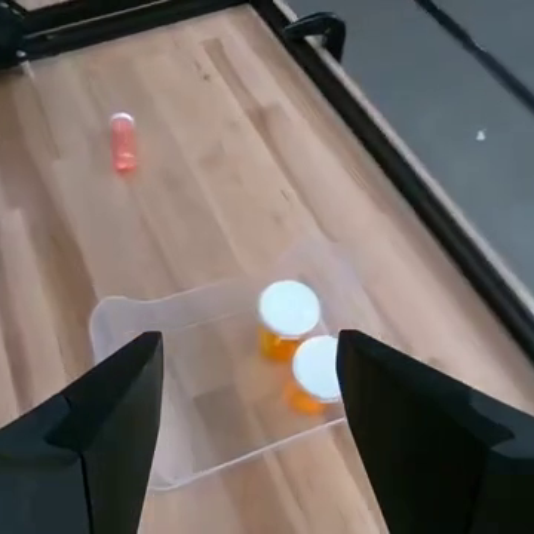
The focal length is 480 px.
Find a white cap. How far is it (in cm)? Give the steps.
Position in the image: (288, 304)
Edges: (258, 308), (319, 308)
Size in the image = 319 - 258 = 61 px
Actual size: about 4.5 cm
Depth = focal length * actual size / size in the image = 480 * 4.5 / 61 = 35.4 cm
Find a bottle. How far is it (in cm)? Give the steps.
Position in the image: (120, 120)
Edges: (121, 113), (124, 172)
Size in the image = sqrt((124 - 121)^2 + (172 - 113)^2) = 59 px
Actual size: about 6.5 cm
Depth = focal length * actual size / size in the image = 480 * 6.5 / 59 = 52.9 cm
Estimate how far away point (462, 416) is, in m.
0.065
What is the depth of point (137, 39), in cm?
62.0
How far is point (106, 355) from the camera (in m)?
0.410
